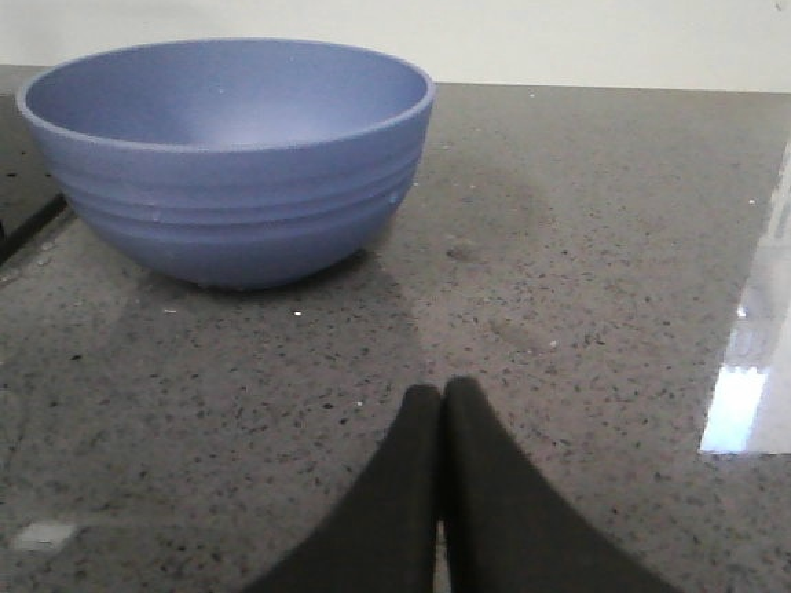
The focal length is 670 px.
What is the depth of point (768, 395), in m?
0.23
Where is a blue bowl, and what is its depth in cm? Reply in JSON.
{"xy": [237, 163], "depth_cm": 19.7}
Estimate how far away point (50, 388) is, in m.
0.21
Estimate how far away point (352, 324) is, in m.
0.25
